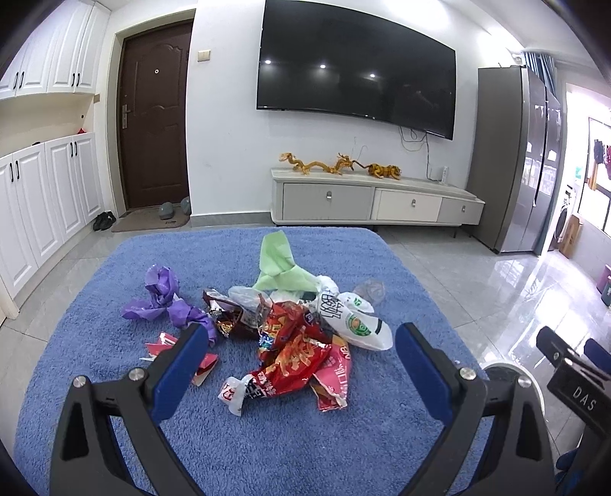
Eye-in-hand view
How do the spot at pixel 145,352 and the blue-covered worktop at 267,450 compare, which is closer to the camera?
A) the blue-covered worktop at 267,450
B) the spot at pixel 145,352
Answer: A
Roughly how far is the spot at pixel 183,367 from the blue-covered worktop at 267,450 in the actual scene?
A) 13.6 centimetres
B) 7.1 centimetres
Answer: A
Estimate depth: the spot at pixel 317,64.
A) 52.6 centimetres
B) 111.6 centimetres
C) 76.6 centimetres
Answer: B
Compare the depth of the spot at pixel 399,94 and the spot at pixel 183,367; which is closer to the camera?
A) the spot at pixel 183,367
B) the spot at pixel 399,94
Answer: A
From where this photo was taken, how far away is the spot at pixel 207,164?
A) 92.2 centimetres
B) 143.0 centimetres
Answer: B
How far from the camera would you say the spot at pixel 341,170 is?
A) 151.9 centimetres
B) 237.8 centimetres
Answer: A
